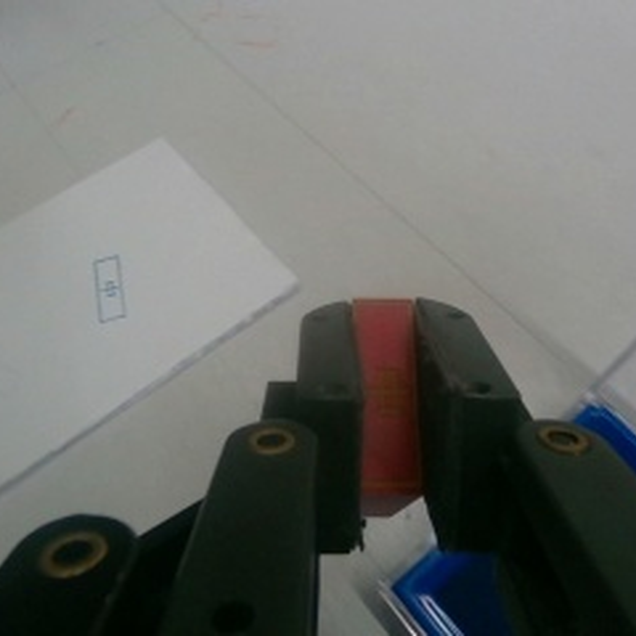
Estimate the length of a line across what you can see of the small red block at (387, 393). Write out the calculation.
Real size ≈ 4.0 cm
Opposite edges: (383, 299), (392, 511)
Size in the image = √((392 − 383)² + (511 − 299)²) = 212 px
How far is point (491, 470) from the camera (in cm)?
7.7
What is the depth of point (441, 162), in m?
0.245
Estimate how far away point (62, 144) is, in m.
0.265
